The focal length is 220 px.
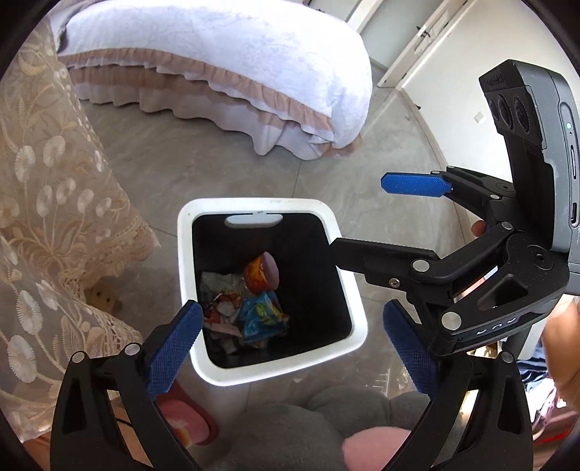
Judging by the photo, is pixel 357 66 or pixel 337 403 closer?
pixel 337 403

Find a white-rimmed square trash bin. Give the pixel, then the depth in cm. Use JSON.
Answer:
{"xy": [348, 290], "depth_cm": 26.8}

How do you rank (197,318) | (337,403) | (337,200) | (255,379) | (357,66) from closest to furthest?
(197,318), (255,379), (337,403), (357,66), (337,200)

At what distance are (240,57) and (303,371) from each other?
79.8 cm

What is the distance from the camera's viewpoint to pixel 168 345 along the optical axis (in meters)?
0.071

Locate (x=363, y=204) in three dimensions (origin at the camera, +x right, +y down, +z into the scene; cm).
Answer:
(26.8, -14.5, 79.7)

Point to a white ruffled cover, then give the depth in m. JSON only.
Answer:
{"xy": [232, 65], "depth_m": 0.433}

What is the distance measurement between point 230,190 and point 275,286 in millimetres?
337

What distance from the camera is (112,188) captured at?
7.28 inches

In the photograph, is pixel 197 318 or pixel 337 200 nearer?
pixel 197 318

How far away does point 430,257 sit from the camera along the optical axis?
0.078m

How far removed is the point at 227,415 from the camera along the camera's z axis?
1.183ft

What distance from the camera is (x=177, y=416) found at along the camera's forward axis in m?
0.268

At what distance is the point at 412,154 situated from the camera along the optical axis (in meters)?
1.261

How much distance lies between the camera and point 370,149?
101.8 centimetres

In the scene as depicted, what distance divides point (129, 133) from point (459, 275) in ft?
2.894

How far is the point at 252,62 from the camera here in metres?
0.424

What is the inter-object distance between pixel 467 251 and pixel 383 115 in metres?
1.759

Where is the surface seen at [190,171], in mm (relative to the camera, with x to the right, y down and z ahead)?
(-297, -210, 588)

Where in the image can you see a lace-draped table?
(54, 203)
